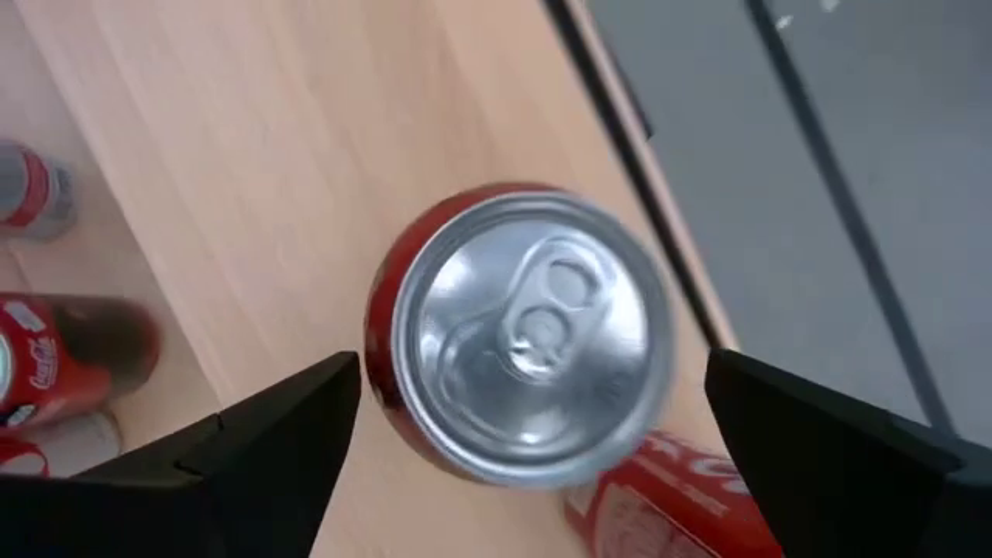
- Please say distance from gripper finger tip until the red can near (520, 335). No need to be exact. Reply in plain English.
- Something like 10 mm.
